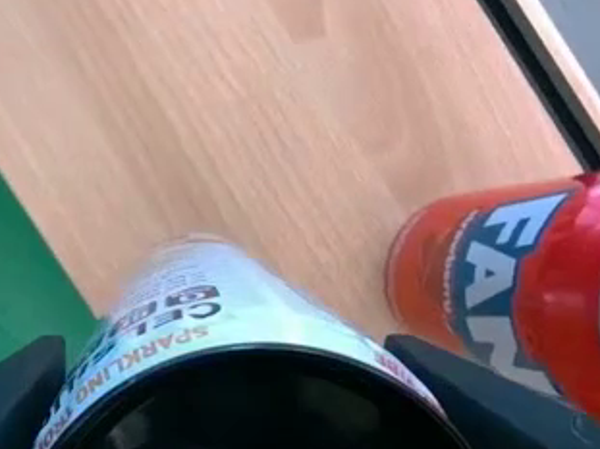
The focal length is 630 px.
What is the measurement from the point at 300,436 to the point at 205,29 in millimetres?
209

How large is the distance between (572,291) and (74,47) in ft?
0.63

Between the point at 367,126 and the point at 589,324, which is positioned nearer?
the point at 589,324

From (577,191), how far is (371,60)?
12.5cm

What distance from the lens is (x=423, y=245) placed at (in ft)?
0.75

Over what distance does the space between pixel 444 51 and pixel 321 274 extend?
104mm

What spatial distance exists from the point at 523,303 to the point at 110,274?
5.85 inches

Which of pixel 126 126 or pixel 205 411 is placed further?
pixel 126 126

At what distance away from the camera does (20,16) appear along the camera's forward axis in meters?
0.23

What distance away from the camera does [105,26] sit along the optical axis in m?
0.24

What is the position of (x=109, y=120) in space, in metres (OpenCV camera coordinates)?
(-0.076, -0.041, 0.241)

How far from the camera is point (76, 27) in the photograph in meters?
0.24

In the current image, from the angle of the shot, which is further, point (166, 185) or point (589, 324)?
point (166, 185)

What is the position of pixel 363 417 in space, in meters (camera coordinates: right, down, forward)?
(0.007, 0.023, 0.077)

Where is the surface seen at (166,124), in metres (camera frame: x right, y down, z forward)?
(-0.053, -0.040, 0.247)

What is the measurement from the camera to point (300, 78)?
261 millimetres

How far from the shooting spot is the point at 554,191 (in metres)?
0.17

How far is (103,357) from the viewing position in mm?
83

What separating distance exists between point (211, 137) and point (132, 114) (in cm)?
3.3

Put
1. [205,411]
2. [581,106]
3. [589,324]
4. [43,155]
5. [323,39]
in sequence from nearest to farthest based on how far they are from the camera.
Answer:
[205,411], [589,324], [43,155], [323,39], [581,106]

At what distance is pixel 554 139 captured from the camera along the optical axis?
28.1cm

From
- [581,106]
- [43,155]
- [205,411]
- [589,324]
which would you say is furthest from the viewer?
[581,106]

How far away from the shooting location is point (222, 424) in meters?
0.07
